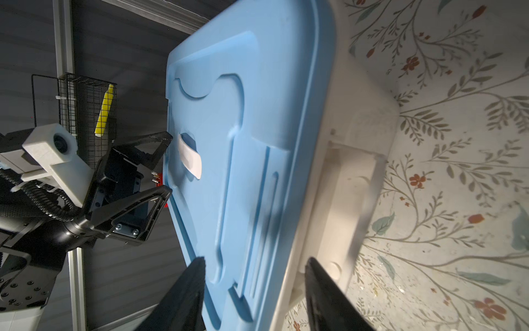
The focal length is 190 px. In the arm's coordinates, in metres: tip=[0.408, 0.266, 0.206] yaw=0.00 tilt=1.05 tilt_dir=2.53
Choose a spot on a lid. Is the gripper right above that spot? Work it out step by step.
Lid: at (248, 71)
Going straight down, the gripper lands at: (262, 263)
Error right in the image ≈ -0.003 m
Error up in the image ≈ 0.097 m
Image right, in the arm's axes = (cos(yaw), sin(yaw)) = (cos(0.00), sin(0.00)) = (1.000, 0.000)
Image up, in the arm's axes = (-sin(yaw), cos(yaw)) = (0.000, 1.000)
Move = error right · image right + error up · image up = -0.003 · (1.000, 0.000) + 0.097 · (0.000, 1.000) = (-0.003, 0.097) m
Target = tip + move = (0.408, 0.266) + (-0.003, 0.097) = (0.405, 0.363) m
Length of the move = √((-0.003)² + 0.097²) = 0.097 m
Lined up (within 0.02 m)? 0.097 ≥ 0.02, so no
